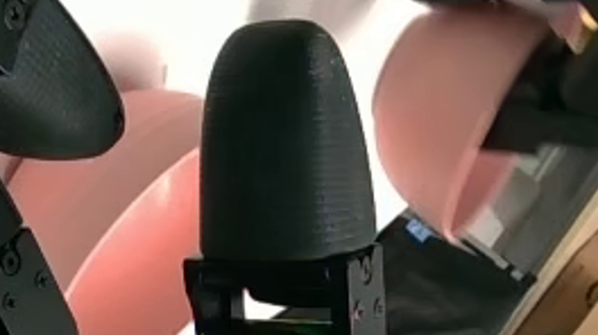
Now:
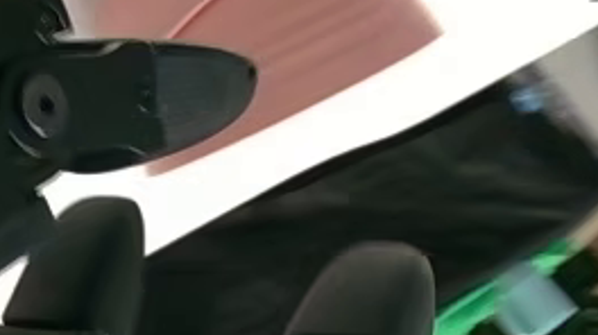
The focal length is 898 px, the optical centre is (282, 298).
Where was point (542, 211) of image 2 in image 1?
[458, 332]
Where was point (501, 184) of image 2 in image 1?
[413, 315]
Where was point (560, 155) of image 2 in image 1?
[460, 275]
